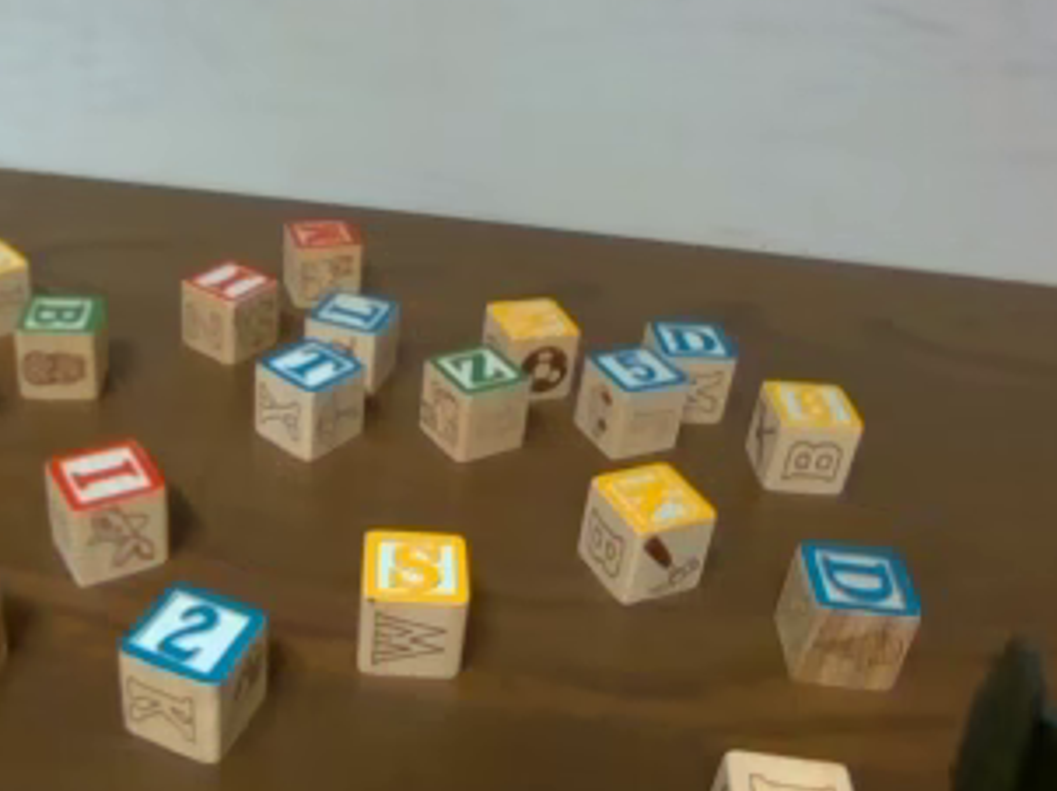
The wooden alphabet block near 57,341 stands 1.3 in high.
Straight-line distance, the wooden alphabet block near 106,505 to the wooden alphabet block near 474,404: 5.5 in.
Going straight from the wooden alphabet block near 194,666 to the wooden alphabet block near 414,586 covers 2.6 in.
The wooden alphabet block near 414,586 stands 1.3 in high.
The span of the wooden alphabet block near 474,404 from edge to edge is 1.5 in.
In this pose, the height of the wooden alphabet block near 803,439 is 1.4 in.
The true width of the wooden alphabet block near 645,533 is 1.7 in.
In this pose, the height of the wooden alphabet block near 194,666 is 1.3 in.
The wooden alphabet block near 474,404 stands 1.3 in high.
